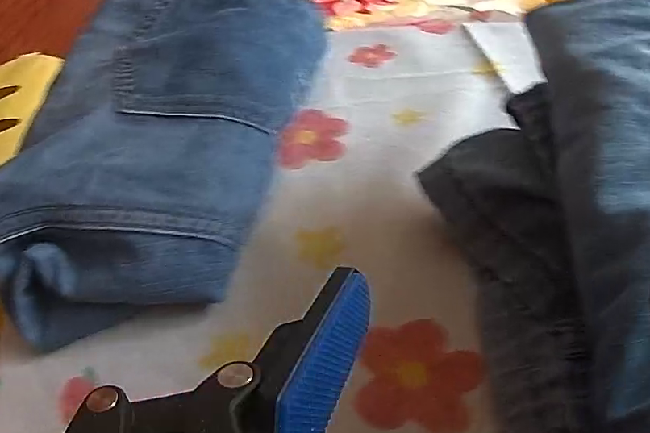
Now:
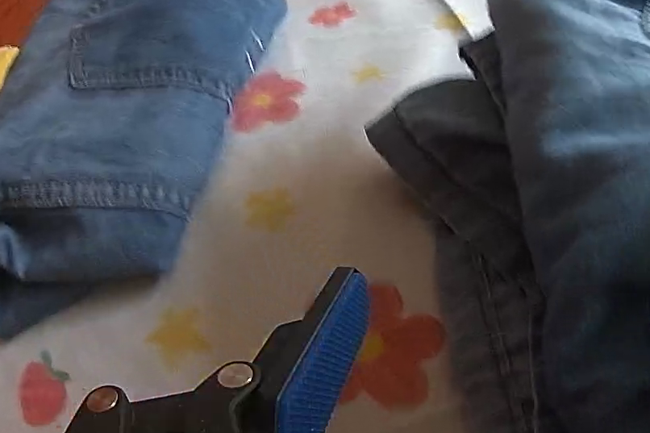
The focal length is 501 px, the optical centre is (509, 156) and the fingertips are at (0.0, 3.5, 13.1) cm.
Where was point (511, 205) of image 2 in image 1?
[554, 254]
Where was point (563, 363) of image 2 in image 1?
[607, 398]
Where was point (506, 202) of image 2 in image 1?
[548, 252]
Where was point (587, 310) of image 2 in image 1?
[631, 354]
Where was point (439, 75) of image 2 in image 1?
[481, 123]
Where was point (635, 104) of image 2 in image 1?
out of view
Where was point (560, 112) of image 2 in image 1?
[612, 168]
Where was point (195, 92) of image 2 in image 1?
[245, 126]
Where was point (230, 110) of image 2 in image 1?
[276, 146]
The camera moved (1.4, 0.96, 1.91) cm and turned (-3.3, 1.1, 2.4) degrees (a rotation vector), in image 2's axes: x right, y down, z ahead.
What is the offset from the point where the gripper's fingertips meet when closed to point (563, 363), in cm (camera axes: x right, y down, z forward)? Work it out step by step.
Match in image 1: (607, 398)
Lens distortion: too large to triangulate
Depth ≈ 11.1 cm
Right of the camera ≈ 1.3 cm
Down from the camera ≈ 4.9 cm
From the fingertips = (right, down, depth) - fingertips = (1.3, 4.9, 11.1) - (0.0, 3.5, 13.1) = (1.3, 1.4, -2.0) cm
Would closing now pinch that exact spot? yes
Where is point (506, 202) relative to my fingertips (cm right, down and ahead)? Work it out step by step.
Match in image 1: (548, 252)
Lens distortion: small
With the camera's turn undone = (548, 252) rotated by (3.3, -1.1, -2.4) degrees = (541, 221)
Parallax in x = 541 - 506 = 35 px
Pixels from centre = 541 - 509 = 32 px
Depth = (focal length * move right - pixels from centre * move ahead) / parallax = (501 * 1.4 - 32 * 1.91) / 35 = (701.4 - 61.12) / 35 = 640.28 / 35 = 18.3 cm
Right of the camera = (x - centre x) * depth / focal length = (506 - 509) * 18.3 / 501 = -0.1 cm
Down from the camera = (y - centre y) * depth / focal length = (202 - 156) * 18.3 / 501 = 1.7 cm
From the fingertips = (right, down, depth) - fingertips = (-0.1, 1.7, 18.3) - (0.0, 3.5, 13.1) = (-0.1, -1.8, 5.2) cm
Would closing now pinch that exact spot? no
